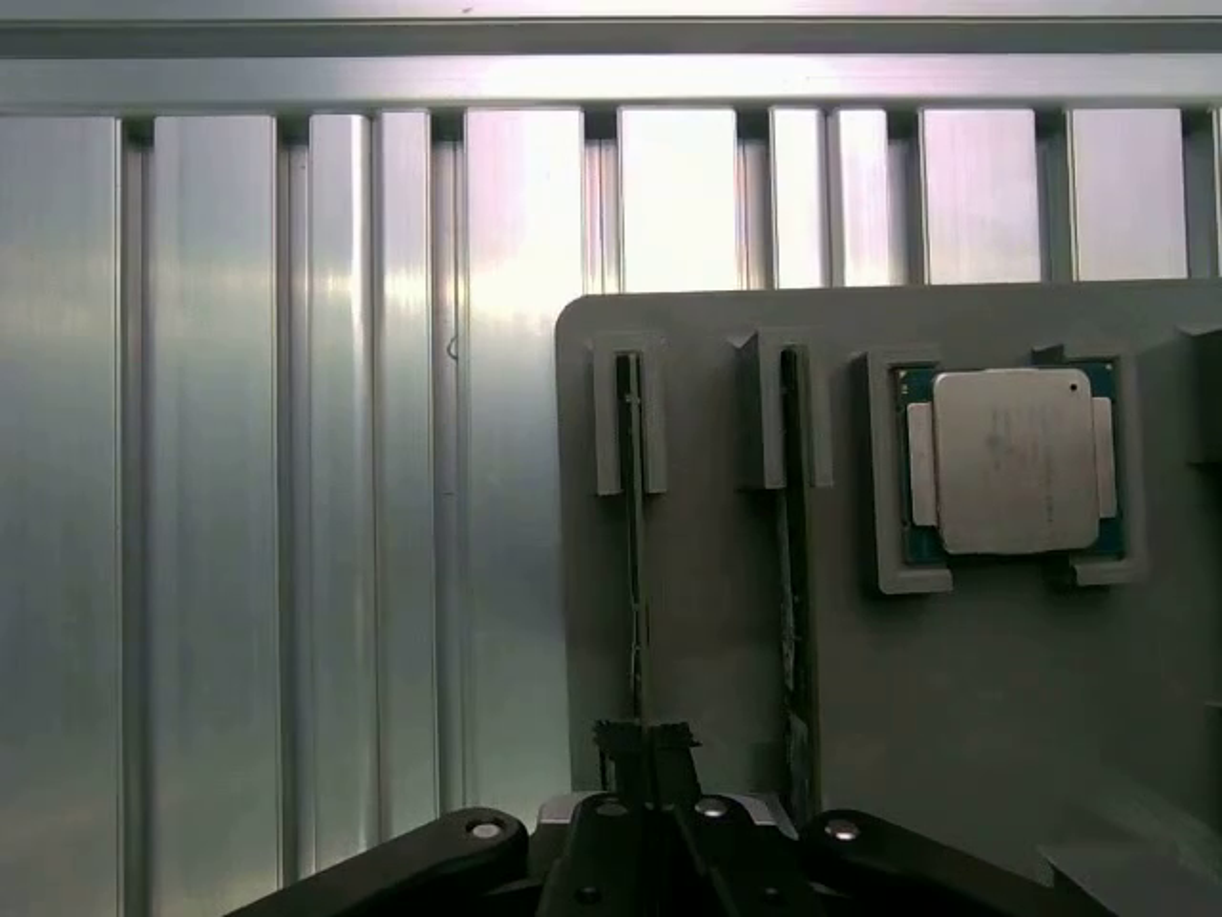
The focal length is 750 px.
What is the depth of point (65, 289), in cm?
19.0
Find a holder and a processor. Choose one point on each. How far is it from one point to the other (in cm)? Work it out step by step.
Holder: at (772, 421), depth: about 16.5 cm
Processor: at (1012, 457), depth: about 17.0 cm
Difference in the image plane: about 5.7 cm
Depth difference = 17.0 - 16.5 = 0.5 cm
Distance = sqrt(difference in the image plane^2 + depth difference^2) = sqrt(5.7^2 + 0.5^2) = 5.7 cm
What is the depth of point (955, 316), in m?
0.186
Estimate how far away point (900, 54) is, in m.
0.198
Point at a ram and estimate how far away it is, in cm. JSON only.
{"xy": [638, 554], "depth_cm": 16.7}
